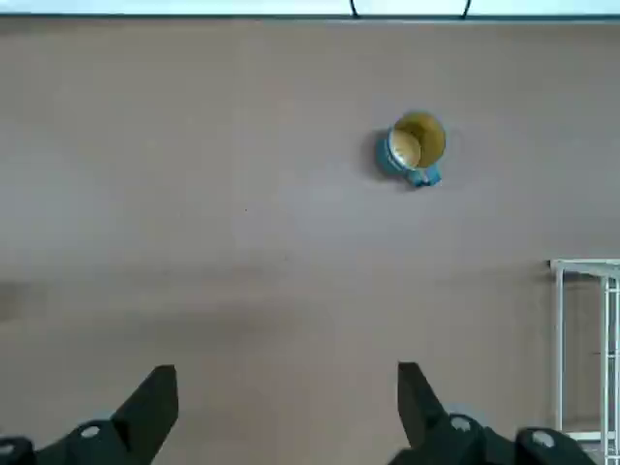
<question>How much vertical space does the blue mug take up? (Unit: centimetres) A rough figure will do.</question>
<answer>Its top is 9 cm up.</answer>
